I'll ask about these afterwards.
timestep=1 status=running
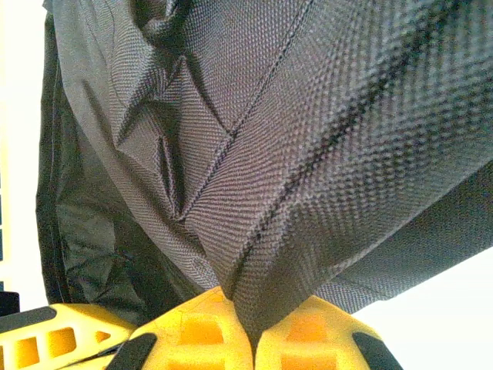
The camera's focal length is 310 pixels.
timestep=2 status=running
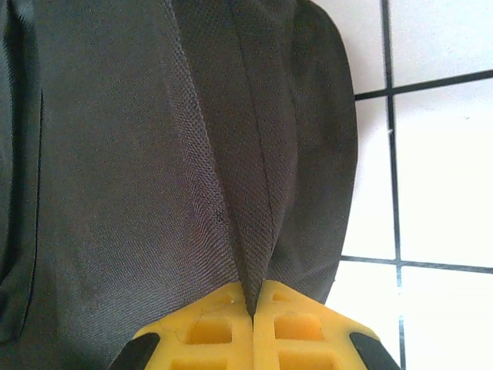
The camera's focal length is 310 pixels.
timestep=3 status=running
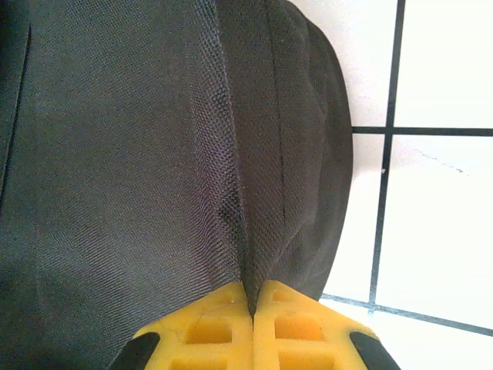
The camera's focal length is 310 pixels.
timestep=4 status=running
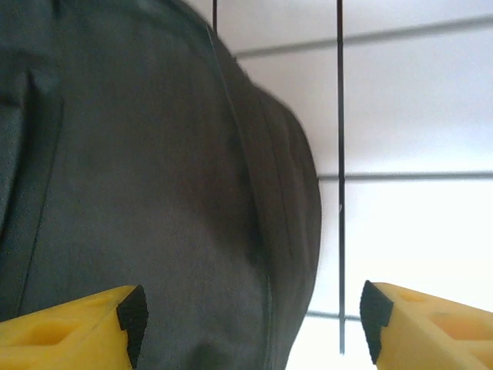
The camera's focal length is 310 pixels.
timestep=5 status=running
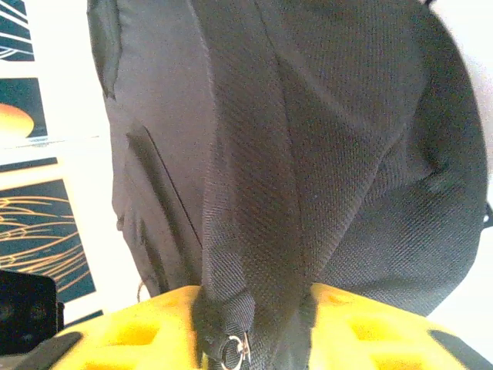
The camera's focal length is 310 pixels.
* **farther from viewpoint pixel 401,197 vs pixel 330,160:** pixel 401,197
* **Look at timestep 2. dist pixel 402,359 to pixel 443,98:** 6.2 inches
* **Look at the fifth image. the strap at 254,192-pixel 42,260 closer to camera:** the strap at 254,192
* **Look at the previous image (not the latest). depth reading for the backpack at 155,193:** 7.1 inches
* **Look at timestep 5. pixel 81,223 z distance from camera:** 30.0 inches
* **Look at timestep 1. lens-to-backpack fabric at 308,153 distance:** 2.1 inches
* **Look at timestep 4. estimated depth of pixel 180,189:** 6.9 inches
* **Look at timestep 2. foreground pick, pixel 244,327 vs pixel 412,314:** pixel 244,327
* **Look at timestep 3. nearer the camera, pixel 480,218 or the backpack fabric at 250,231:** the backpack fabric at 250,231
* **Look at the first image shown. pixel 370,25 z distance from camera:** 1.8 inches
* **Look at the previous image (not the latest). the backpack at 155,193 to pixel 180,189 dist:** 0.7 inches
